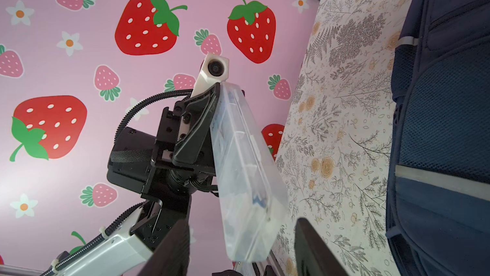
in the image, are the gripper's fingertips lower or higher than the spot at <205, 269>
higher

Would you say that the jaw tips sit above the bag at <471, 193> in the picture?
no

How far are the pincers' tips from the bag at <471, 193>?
6.1 inches

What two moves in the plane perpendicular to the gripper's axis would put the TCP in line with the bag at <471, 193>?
right 5.9 inches and down 0.9 inches

